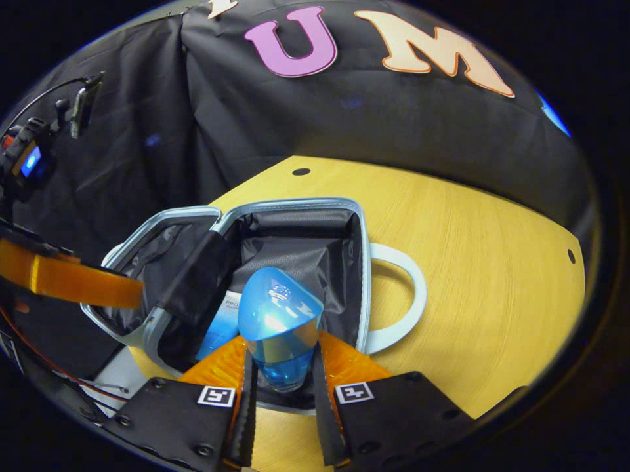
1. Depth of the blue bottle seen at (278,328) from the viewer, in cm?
Looks like 8cm.
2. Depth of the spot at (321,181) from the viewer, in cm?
Looks like 55cm.
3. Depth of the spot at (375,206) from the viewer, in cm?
Looks like 44cm.
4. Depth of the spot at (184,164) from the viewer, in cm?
Looks like 81cm.
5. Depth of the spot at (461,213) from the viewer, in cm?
Looks like 39cm.
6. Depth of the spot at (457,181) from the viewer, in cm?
Looks like 48cm.
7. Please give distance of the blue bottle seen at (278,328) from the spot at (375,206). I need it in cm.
Approximately 41cm.
